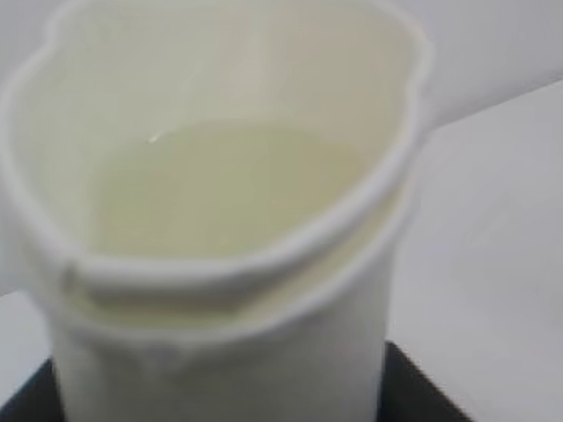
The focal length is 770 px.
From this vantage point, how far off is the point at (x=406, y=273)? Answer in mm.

436 mm

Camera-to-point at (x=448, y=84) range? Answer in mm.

618 mm

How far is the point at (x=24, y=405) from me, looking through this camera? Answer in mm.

95 mm

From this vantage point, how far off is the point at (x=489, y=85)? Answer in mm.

650 mm

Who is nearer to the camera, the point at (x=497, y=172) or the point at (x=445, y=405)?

the point at (x=445, y=405)

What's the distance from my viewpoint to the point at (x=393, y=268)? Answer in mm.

428 mm

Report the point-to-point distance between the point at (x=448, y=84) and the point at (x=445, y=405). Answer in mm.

545 mm

